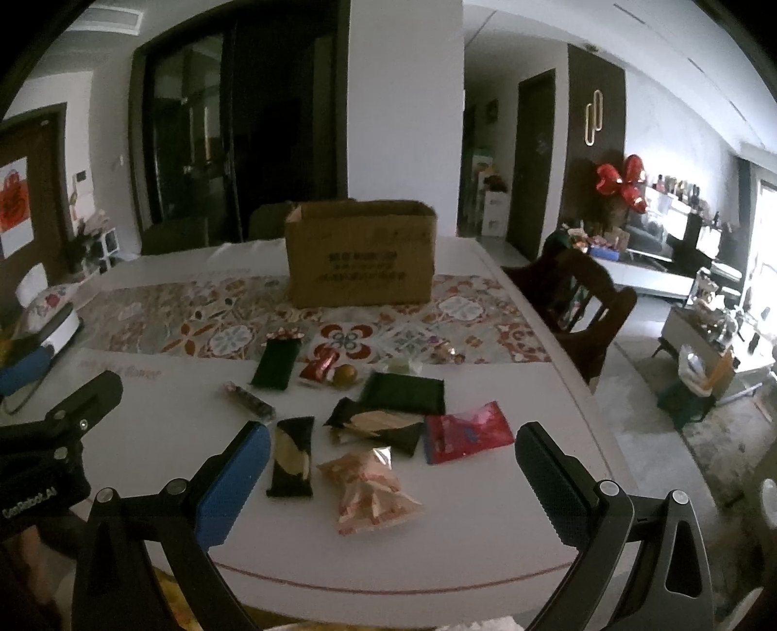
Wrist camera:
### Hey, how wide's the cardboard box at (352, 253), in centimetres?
Width-wise, the cardboard box at (352, 253) comes in at 22.4 cm.

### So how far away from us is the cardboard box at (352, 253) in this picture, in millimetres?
From the lens, the cardboard box at (352, 253) is about 434 mm away.

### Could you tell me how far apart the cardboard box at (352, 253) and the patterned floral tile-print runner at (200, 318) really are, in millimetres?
The vector from the cardboard box at (352, 253) to the patterned floral tile-print runner at (200, 318) has a length of 302 mm.

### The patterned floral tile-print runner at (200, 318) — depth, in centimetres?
The estimated depth of the patterned floral tile-print runner at (200, 318) from the camera is 46.0 cm.

